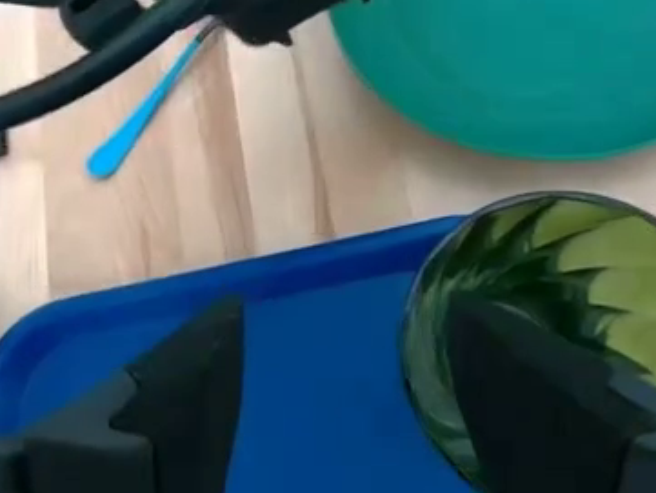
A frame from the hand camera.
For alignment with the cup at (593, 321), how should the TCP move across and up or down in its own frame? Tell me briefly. It's 87 millimeters right and 42 millimeters down.
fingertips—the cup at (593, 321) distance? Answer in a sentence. The straight-line distance between the gripper tips and the cup at (593, 321) is 118 millimeters.
